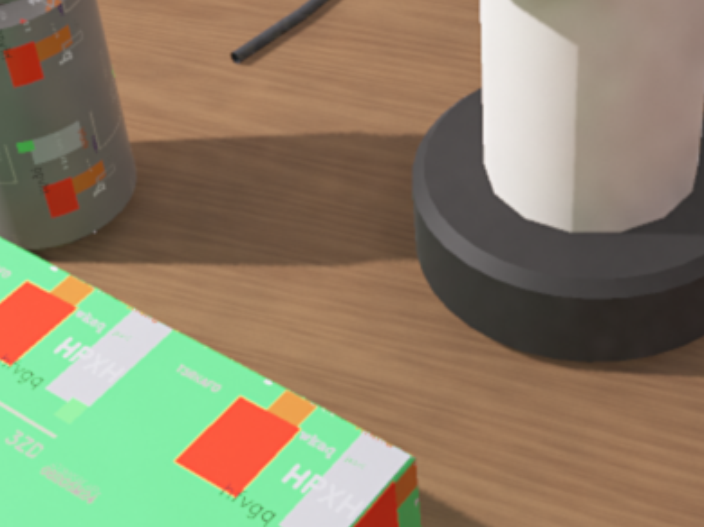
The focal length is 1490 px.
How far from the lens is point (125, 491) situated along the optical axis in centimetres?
33.6

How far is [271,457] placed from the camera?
34.0 cm

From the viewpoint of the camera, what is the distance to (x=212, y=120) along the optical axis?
549 millimetres

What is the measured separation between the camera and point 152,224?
1.672 feet

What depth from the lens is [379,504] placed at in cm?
33.1

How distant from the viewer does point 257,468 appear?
0.338 meters

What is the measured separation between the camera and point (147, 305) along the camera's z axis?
1.579ft

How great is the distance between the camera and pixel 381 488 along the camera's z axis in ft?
1.085

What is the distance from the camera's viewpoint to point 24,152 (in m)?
0.468
